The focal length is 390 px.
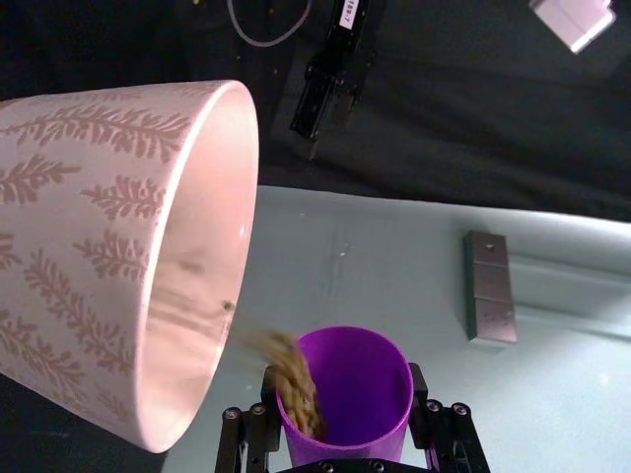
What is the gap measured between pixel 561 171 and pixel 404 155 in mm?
362

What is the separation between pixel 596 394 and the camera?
78.5 centimetres

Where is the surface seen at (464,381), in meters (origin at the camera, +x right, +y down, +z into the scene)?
(0.302, 0.292, 0.778)

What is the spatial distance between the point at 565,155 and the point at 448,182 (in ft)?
0.832

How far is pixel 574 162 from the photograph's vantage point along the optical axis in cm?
86.2

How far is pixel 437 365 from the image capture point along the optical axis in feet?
2.589

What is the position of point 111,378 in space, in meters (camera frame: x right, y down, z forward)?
(-0.050, 0.035, 0.095)

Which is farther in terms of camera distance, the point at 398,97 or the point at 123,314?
the point at 398,97

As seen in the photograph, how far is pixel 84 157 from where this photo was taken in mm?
100

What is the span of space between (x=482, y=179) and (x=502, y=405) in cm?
49.6

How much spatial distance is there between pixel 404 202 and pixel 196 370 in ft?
2.849

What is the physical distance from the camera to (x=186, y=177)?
19.4cm

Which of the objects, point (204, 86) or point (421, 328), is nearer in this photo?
point (204, 86)

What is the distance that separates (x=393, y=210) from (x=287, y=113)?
34.9 cm

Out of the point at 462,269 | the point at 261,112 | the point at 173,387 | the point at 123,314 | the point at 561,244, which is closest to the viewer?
the point at 123,314

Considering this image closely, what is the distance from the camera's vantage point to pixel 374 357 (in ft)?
0.528

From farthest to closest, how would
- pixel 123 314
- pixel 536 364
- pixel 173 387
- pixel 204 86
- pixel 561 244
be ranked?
pixel 561 244 → pixel 536 364 → pixel 173 387 → pixel 204 86 → pixel 123 314

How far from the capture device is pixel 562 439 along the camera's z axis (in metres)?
0.742

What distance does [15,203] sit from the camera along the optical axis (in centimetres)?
9.7

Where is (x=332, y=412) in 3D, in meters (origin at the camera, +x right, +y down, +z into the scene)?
(0.008, 0.078, 0.172)

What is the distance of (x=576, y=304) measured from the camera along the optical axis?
0.882 m

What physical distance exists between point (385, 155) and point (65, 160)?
856mm
